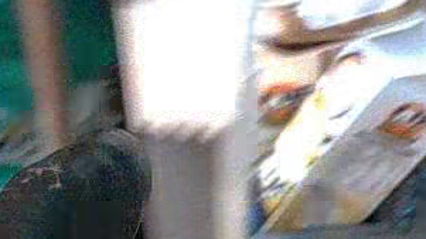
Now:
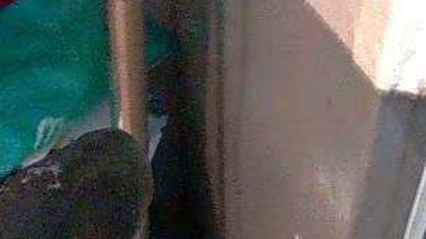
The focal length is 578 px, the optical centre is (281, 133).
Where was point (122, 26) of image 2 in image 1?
[38, 29]
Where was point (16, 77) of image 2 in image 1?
out of view
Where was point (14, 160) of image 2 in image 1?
out of view
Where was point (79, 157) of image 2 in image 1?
on the gripper
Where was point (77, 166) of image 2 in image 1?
on the gripper
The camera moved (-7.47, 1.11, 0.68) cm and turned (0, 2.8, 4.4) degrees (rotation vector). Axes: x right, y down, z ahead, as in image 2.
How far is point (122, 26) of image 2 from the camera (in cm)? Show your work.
Same point in image 1: (38, 29)
Lens distortion: small
Corrected for the turn = (38, 29) rotated by (0, -2.8, -4.4) degrees = (-3, 47)
Parallax in x = -3 − 122 = -125 px
Pixels from centre = -3 − 281 = -284 px
Depth = (focal length × move right − pixels from centre × move ahead) / parallax = (578 × (-7.47) − (-284) × 0.68) / (-125) = (-4317.66 − (-193.12)) / (-125) = -4124.54 / (-125) = 33.0 cm
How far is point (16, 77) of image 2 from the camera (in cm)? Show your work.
Same point in image 1: out of view, so can't triangulate
Estimated depth ≈ 46.6 cm
